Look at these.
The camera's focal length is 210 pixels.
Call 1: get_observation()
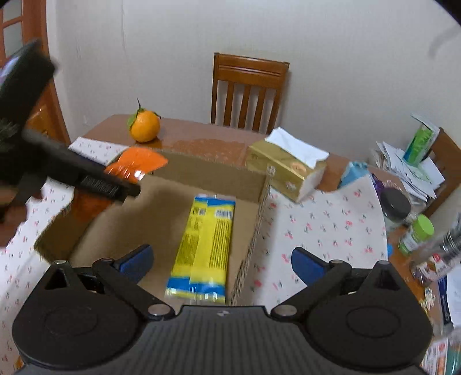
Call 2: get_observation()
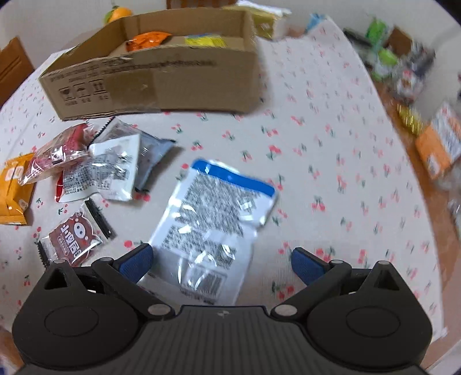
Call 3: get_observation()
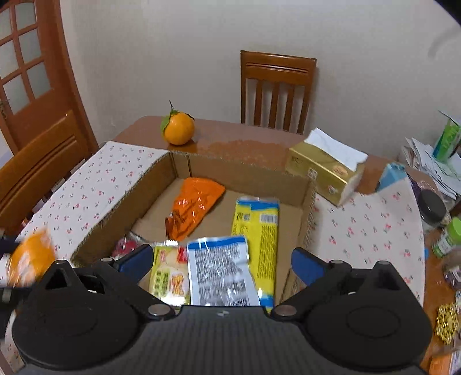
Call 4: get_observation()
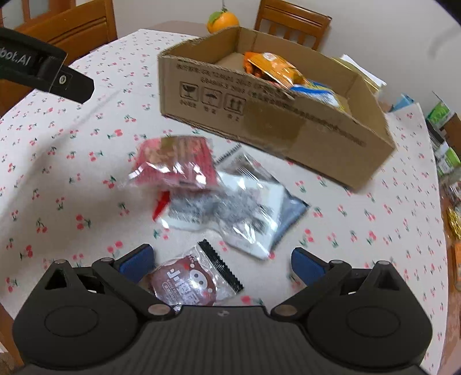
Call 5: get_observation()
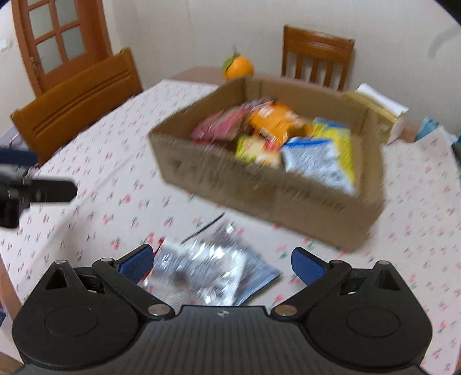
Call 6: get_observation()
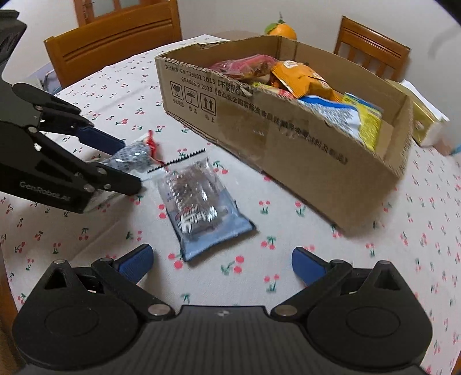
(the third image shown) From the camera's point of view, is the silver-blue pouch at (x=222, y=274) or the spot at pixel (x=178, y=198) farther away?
The spot at pixel (x=178, y=198).
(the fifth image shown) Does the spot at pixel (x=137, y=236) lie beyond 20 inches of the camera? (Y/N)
N.
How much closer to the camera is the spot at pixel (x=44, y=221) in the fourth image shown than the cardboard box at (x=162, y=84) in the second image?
1.7 inches.
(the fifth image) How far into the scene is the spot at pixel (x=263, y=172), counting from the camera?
Approximately 7.1 inches.
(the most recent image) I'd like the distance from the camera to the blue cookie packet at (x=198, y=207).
Approximately 6.2 inches.
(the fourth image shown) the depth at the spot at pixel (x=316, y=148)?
Approximately 7.7 inches.
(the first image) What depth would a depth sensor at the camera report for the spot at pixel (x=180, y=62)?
Approximately 41.5 inches.
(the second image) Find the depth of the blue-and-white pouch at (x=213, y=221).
Approximately 6.5 inches.
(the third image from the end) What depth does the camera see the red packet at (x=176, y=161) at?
Approximately 5.9 inches.
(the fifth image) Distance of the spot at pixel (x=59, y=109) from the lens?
Approximately 15.5 inches.
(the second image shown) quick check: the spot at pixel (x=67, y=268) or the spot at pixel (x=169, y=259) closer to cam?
The spot at pixel (x=67, y=268).
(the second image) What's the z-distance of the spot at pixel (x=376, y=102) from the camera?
Approximately 10.5 inches.
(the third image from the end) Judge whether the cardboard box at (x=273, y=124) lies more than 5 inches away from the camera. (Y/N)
Y.
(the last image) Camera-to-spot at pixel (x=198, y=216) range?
Approximately 6.1 inches.
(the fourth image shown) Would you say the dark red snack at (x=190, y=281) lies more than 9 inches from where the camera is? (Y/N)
N.
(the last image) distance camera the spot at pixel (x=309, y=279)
Approximately 4.3 inches.
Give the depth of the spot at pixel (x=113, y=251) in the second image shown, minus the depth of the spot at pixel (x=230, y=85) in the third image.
-38.3 inches.
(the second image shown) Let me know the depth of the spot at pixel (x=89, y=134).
Approximately 7.7 inches.
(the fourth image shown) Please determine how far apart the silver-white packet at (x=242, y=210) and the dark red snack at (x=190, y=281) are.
Approximately 2.5 inches.
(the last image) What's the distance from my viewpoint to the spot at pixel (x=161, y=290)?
Approximately 5.3 inches.
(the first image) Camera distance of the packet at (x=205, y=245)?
Approximately 10.7 inches.
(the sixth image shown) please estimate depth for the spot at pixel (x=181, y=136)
Approximately 8.8 inches.
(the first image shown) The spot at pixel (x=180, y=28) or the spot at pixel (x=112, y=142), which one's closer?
The spot at pixel (x=112, y=142).
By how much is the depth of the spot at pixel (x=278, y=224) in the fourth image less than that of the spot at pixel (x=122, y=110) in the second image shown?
1.9 inches.
